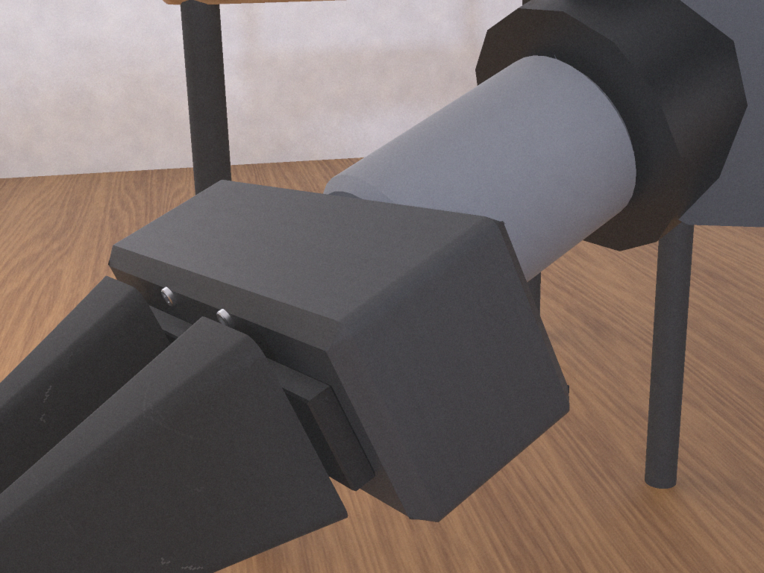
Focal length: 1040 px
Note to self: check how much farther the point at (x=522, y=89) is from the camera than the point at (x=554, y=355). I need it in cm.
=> 5.2
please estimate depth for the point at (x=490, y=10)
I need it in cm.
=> 244.7
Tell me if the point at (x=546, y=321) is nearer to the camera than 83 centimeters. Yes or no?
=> no
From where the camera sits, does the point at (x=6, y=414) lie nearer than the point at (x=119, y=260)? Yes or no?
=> yes
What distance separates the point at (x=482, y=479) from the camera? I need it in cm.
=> 21.2
